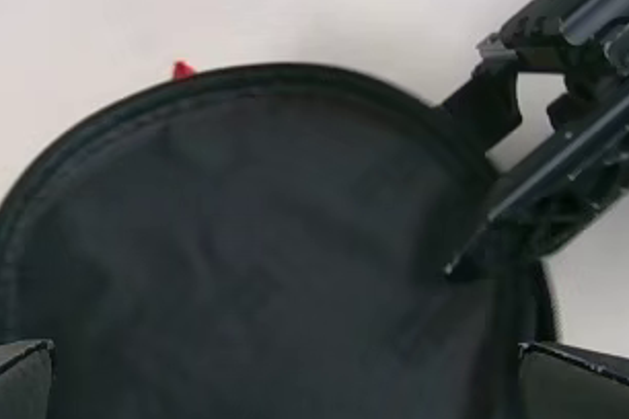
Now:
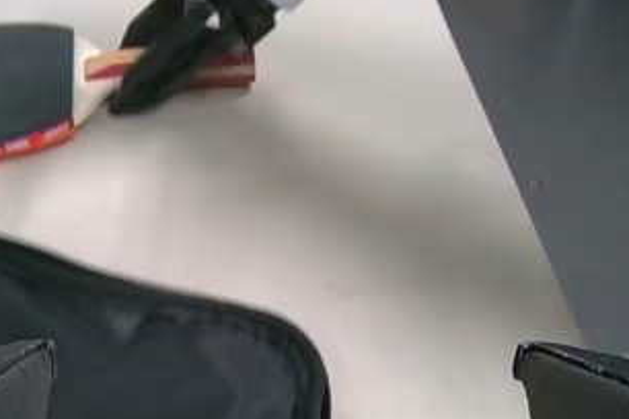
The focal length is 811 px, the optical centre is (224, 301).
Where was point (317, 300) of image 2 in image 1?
hidden
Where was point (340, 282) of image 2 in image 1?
out of view
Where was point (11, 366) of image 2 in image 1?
on the gripper
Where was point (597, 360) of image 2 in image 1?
on the gripper
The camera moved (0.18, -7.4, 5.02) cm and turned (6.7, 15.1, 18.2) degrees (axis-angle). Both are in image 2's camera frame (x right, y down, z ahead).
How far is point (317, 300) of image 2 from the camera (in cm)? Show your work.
In image 1: hidden, so can't triangulate
Depth ≈ 33.7 cm
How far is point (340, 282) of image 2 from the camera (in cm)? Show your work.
In image 1: out of view, so can't triangulate
Depth ≈ 34.6 cm
